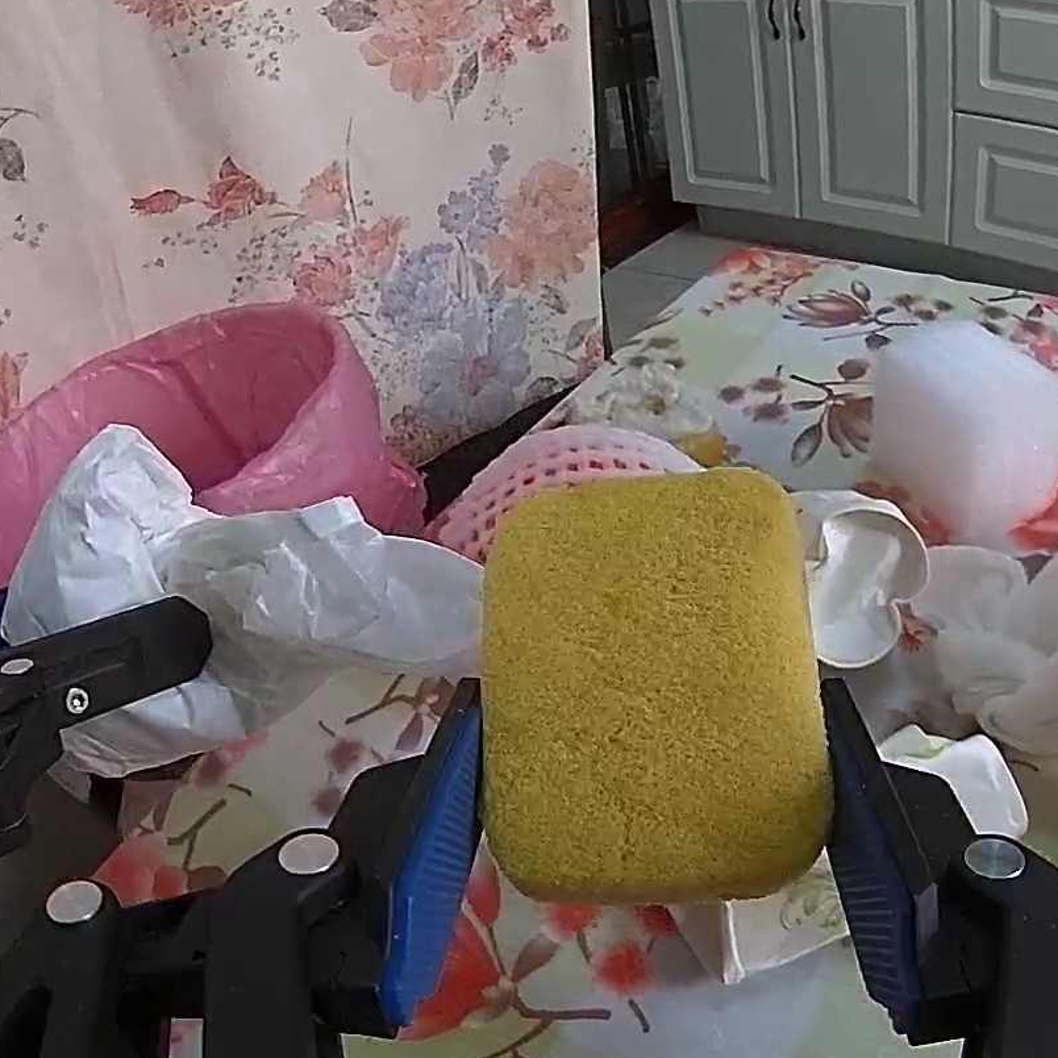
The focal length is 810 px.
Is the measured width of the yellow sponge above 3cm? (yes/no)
yes

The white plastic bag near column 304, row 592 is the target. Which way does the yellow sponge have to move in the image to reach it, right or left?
left

